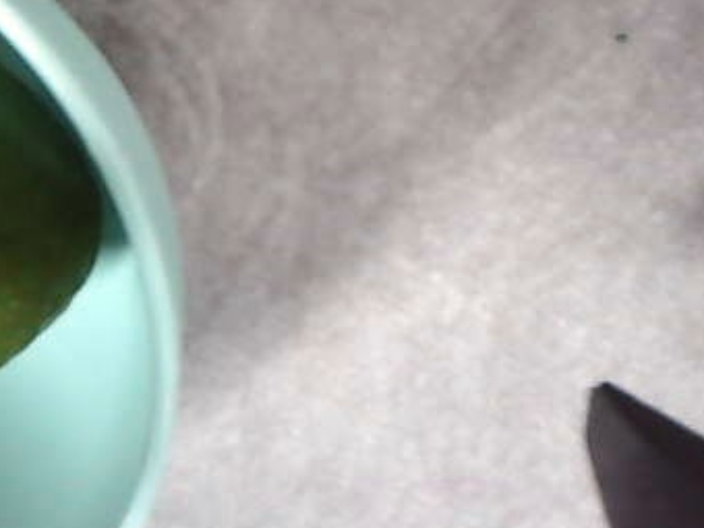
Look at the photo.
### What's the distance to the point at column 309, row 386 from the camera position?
About 17.5 centimetres.

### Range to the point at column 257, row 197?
Depth: 16.1 centimetres.

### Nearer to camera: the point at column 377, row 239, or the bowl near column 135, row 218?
It looks like the bowl near column 135, row 218 is nearer.

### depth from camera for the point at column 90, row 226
About 14.1 centimetres.

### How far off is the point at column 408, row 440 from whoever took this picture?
Estimated at 17.7 centimetres.

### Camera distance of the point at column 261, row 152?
I'd estimate 15.8 centimetres.

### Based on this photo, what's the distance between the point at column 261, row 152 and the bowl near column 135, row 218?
Estimated: 6.1 centimetres.

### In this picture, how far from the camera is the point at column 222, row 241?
Around 16.5 centimetres.

